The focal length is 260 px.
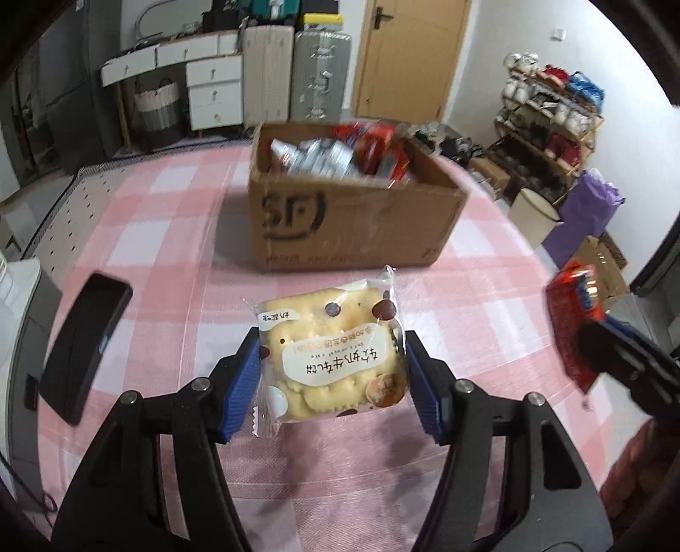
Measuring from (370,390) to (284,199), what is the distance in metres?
0.197

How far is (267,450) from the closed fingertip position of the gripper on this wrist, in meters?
0.163

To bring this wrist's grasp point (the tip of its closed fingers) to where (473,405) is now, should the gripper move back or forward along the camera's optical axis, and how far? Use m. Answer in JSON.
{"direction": "back", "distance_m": 0.062}

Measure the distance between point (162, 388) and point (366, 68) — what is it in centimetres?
282.1

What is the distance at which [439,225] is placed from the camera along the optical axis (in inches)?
12.16

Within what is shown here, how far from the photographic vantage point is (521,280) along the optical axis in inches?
15.04

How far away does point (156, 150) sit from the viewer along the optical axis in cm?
166.7

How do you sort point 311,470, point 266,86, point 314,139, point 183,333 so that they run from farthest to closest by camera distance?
point 266,86
point 314,139
point 183,333
point 311,470

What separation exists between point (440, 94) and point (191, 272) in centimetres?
315.0

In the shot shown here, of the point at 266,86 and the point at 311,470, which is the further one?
the point at 266,86

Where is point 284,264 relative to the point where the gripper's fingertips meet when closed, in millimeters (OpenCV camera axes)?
(-62, -37, 197)

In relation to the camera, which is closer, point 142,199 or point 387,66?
point 142,199

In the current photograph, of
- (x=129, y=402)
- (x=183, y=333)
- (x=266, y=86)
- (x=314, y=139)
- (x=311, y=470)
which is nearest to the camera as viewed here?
(x=129, y=402)

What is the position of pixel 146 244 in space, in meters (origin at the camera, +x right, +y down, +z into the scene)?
(-0.294, -0.034, 0.334)

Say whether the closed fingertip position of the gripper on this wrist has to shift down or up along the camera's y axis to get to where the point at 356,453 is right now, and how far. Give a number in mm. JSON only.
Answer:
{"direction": "down", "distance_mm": 143}

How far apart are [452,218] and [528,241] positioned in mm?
1270

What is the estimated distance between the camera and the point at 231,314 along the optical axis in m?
0.287

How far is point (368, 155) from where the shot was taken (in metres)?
0.326

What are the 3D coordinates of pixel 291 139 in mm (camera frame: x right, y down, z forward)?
(-65, -194, 362)

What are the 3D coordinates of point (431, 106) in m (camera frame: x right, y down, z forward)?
(1.123, -1.832, 2.450)

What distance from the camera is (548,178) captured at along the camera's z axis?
4.344 feet

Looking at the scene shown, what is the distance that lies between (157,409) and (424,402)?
0.321 ft

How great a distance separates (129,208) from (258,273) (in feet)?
1.068

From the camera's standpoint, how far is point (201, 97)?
1497mm

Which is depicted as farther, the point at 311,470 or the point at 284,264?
the point at 284,264

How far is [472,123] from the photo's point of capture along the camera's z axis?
220.4 cm

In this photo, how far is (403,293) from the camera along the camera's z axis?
338 mm
